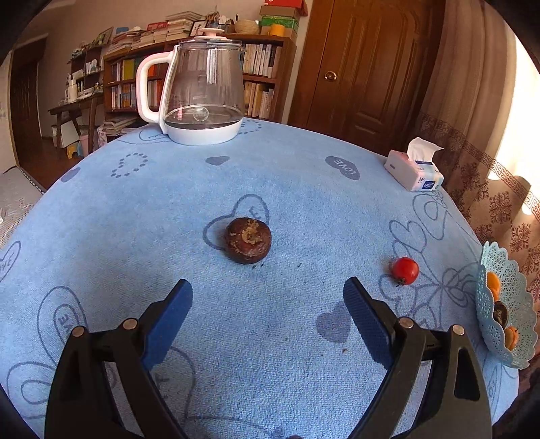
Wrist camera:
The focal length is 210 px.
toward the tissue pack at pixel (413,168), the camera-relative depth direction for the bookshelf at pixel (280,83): closer
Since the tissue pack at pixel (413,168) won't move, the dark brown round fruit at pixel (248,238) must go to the right in the image to meet it.
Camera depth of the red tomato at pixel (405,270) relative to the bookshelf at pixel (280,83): closer.
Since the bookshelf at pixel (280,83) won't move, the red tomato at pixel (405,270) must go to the left in the image to meet it.
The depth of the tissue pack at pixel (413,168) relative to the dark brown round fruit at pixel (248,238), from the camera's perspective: farther.
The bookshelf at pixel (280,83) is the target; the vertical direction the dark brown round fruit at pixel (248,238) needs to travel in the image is up.
